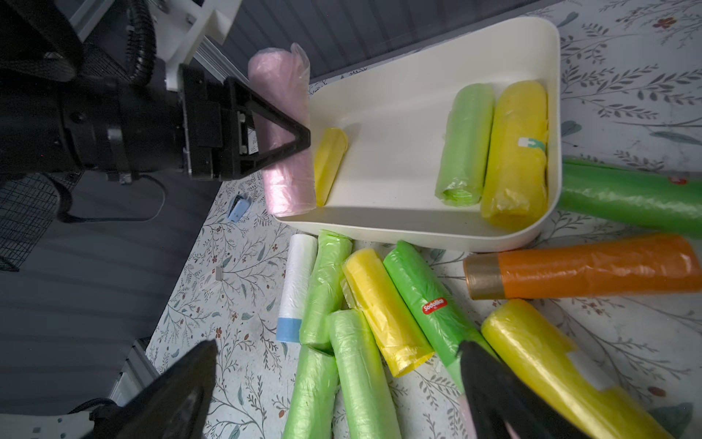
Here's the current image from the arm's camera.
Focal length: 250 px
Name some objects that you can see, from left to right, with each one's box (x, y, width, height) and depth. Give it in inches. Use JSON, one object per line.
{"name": "white plastic bag roll", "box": [276, 234, 42, 109], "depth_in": 14.8}
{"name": "white plastic bin", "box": [279, 17, 283, 235], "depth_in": 17.1}
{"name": "green plastic bag roll", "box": [283, 346, 56, 93], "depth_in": 10.6}
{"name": "green plastic bag roll", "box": [299, 230, 53, 122], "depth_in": 12.5}
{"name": "green plastic bag roll", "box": [329, 309, 72, 130], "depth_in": 9.5}
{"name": "yellow plastic bag roll", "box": [343, 248, 91, 130], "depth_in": 9.7}
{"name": "green plastic bag roll", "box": [384, 241, 113, 152], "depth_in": 9.3}
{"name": "green plastic bag roll", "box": [435, 83, 60, 124], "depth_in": 10.7}
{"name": "yellow plastic bag roll", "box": [481, 80, 67, 150], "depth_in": 9.5}
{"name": "yellow plastic bag roll", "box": [482, 299, 190, 140], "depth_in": 7.5}

